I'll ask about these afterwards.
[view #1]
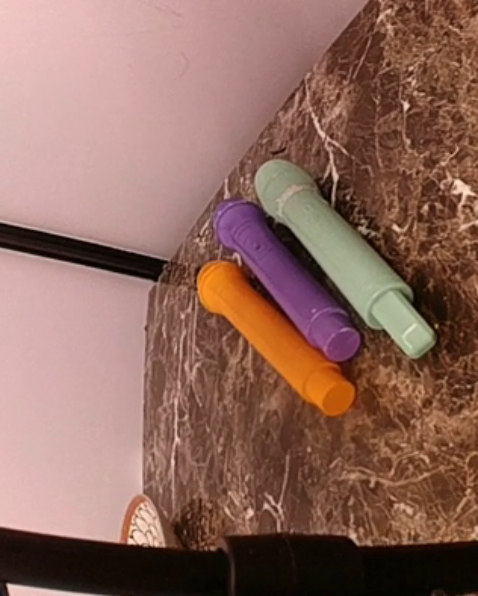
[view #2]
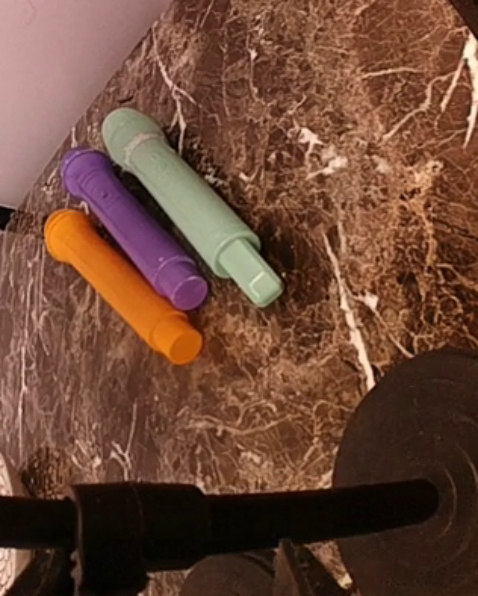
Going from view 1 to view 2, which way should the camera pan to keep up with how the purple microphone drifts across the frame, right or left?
Left
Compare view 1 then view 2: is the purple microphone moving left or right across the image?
Left
